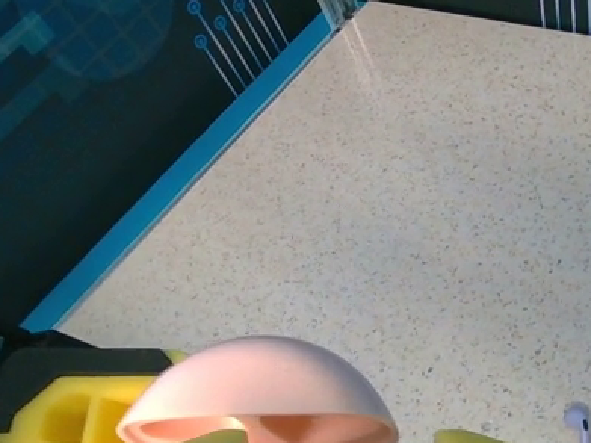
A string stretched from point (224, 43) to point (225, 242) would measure 11.5 in.
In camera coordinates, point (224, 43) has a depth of 31.4 in.
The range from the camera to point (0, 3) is 24.1 in.
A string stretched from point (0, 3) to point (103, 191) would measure 9.3 in.
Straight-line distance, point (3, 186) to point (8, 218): 1.5 in.
